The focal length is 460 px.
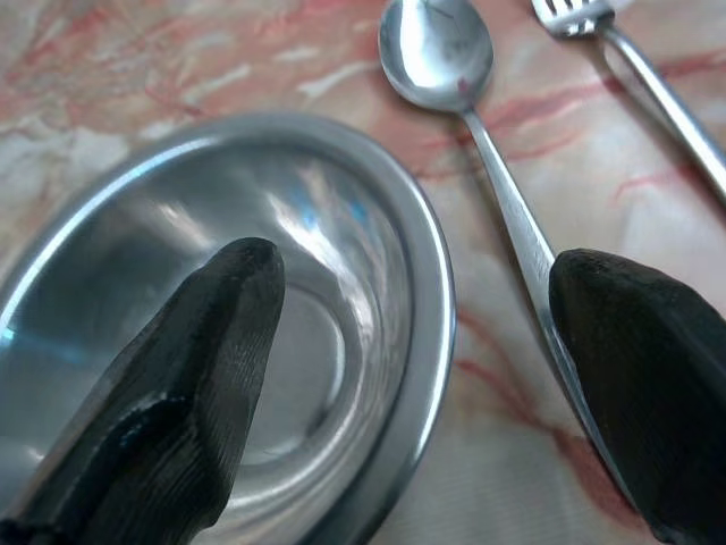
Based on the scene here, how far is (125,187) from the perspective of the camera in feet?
0.442

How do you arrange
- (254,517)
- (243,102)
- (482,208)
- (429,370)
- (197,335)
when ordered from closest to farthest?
(197,335) < (429,370) < (254,517) < (482,208) < (243,102)

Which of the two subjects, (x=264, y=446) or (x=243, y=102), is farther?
(x=243, y=102)

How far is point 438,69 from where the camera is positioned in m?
0.154

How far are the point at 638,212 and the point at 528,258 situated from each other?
1.27 inches

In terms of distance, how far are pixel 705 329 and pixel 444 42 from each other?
127mm

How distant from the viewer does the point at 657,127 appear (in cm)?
13.4

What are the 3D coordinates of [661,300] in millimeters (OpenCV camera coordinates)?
(45, 5, 68)

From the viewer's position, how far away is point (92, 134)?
234mm

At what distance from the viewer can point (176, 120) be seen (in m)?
0.216

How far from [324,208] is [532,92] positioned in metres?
0.082

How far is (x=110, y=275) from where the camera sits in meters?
0.141

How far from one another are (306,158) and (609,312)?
8.8cm

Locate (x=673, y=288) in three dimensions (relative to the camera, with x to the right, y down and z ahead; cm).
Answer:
(4.9, 0.4, 7.1)

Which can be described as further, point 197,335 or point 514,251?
point 514,251

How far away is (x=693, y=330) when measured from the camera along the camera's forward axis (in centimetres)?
6.2

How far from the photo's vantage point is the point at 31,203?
220mm

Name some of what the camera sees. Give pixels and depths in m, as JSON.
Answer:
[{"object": "fork", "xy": [647, 68], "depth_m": 0.144}, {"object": "spoon", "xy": [439, 47], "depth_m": 0.155}]
